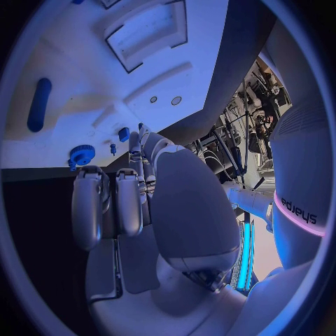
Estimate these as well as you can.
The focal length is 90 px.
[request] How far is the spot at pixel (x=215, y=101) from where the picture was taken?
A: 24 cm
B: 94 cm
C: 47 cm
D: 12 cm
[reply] A
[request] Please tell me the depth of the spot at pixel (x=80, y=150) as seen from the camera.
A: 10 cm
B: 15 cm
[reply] B
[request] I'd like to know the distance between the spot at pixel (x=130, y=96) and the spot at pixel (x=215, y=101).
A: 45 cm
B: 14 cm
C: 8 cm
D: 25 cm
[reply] D
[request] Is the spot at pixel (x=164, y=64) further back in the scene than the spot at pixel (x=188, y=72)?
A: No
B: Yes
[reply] A
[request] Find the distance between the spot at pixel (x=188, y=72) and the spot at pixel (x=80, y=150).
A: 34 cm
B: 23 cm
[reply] B
